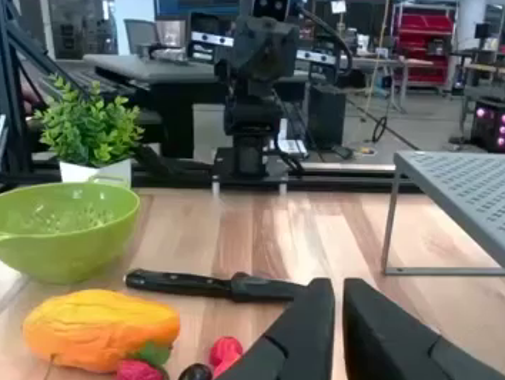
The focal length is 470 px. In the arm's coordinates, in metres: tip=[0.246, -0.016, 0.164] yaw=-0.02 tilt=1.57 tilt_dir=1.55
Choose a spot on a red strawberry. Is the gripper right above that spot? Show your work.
Red strawberry: pixel (140, 377)
Where the gripper would land: below the image
Offset right in the image ≈ -0.105 m
Offset up in the image ≈ 0.154 m
Image right, in the arm's axes = (cos(yaw), sin(yaw)) = (cos(-0.02), sin(-0.02)) = (1.000, -0.020)
Image up, in the arm's axes = (-sin(yaw), cos(yaw)) = (0.020, 1.000)
Move = offset right × image right + offset up × image up = -0.105 × (1.000, -0.020) + 0.154 × (0.020, 1.000) = (-0.102, 0.156) m
Target = tip + move = (0.246, -0.016) + (-0.102, 0.156) = (0.144, 0.140) m
Distance to move = √((-0.102)² + 0.156²) = 0.186 m
Lined up (within 0.02 m)? 0.186 ≥ 0.02, so no
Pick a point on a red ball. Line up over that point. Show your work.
Red ball: pixel (226, 346)
Where the gripper would land: below the image
Offset right in the image ≈ -0.054 m
Offset up in the image ≈ 0.194 m
Image right, in the arm's axes = (cos(yaw), sin(yaw)) = (cos(-0.02), sin(-0.02)) = (1.000, -0.020)
Image up, in the arm's axes = (-sin(yaw), cos(yaw)) = (0.020, 1.000)
Move = offset right × image right + offset up × image up = -0.054 × (1.000, -0.020) + 0.194 × (0.020, 1.000) = (-0.050, 0.195) m
Target = tip + move = (0.246, -0.016) + (-0.050, 0.195) = (0.196, 0.179) m
Distance to move = √((-0.050)² + 0.195²) = 0.201 m
Lined up to begin with (within 0.02 m)? 0.201 ≥ 0.02, so no
